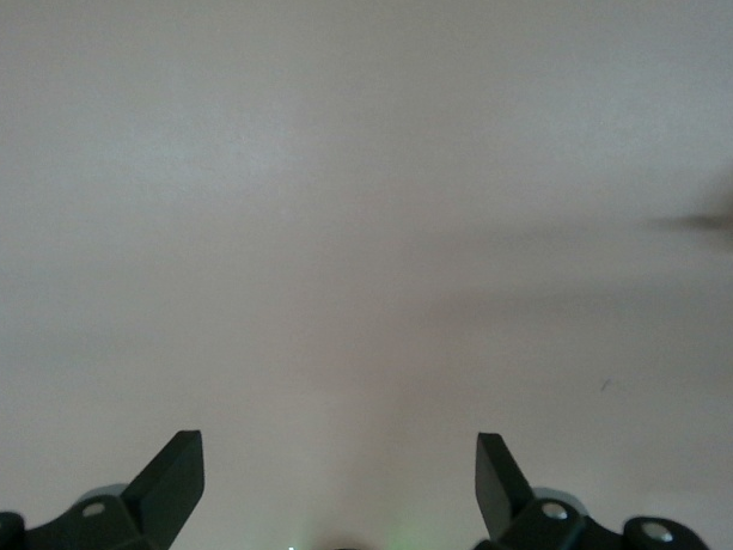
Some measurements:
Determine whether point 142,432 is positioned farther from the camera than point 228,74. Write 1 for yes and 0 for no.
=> 1
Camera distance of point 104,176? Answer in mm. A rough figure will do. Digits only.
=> 579
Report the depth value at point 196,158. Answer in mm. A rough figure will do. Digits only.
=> 575
